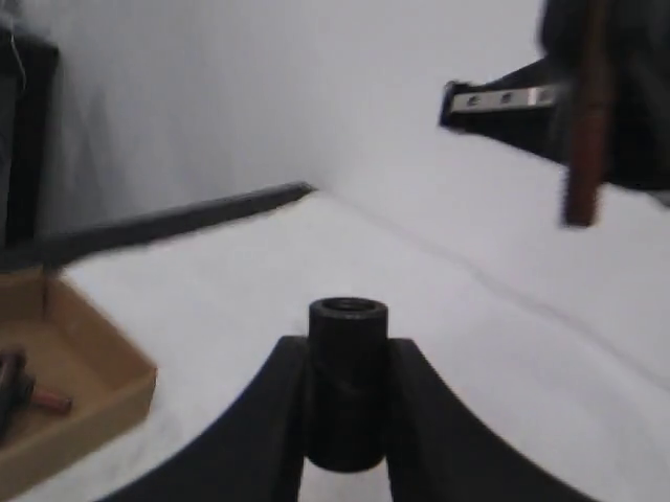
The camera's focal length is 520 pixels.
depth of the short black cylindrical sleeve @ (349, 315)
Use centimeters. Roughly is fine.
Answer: The camera is 11 centimeters from the short black cylindrical sleeve @ (349, 315).
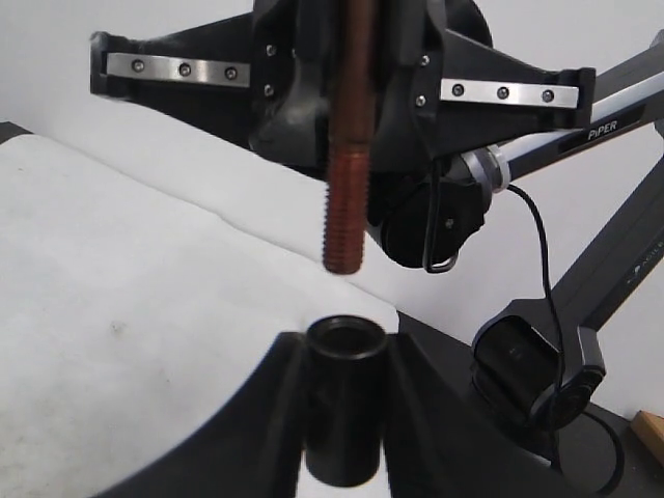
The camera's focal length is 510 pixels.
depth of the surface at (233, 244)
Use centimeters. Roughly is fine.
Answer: The camera is 73 centimeters from the surface at (233, 244).
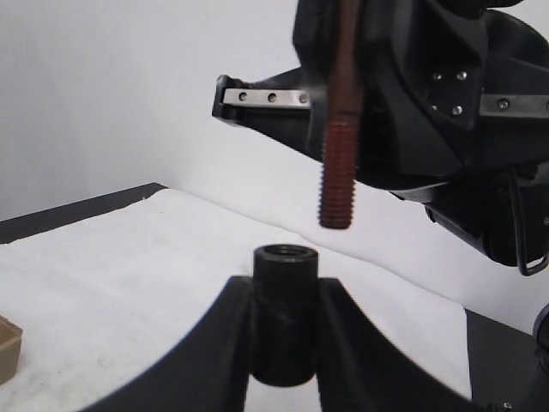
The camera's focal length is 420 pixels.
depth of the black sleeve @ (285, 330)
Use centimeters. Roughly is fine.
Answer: The camera is 10 centimeters from the black sleeve @ (285, 330).
